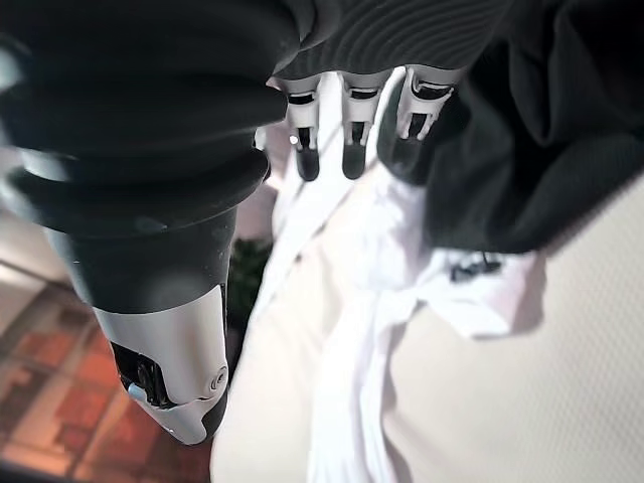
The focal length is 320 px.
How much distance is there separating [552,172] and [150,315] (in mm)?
219

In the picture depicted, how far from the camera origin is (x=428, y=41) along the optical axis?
0.085 metres

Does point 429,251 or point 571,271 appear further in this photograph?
point 429,251

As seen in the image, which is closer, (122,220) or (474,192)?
(122,220)

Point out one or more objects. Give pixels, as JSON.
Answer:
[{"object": "white shirt", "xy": [352, 332]}, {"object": "black cloth", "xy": [543, 130]}]

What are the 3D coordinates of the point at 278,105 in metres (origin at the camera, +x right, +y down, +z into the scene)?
(-0.006, -0.030, 0.062)

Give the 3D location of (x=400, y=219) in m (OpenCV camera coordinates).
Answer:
(0.079, -0.030, 0.265)

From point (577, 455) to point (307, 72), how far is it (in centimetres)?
24.4

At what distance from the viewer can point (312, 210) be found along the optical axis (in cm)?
68.9

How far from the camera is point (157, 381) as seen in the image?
0.071 m

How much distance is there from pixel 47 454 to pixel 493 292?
1981mm

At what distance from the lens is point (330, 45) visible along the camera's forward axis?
0.082m

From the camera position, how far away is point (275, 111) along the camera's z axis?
62 mm

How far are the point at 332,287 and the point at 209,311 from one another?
37.4 cm

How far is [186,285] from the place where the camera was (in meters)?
0.061

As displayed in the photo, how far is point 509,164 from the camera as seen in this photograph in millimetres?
203

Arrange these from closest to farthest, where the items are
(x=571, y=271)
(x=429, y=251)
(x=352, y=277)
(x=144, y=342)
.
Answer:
(x=144, y=342), (x=571, y=271), (x=429, y=251), (x=352, y=277)

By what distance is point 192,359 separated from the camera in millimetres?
71
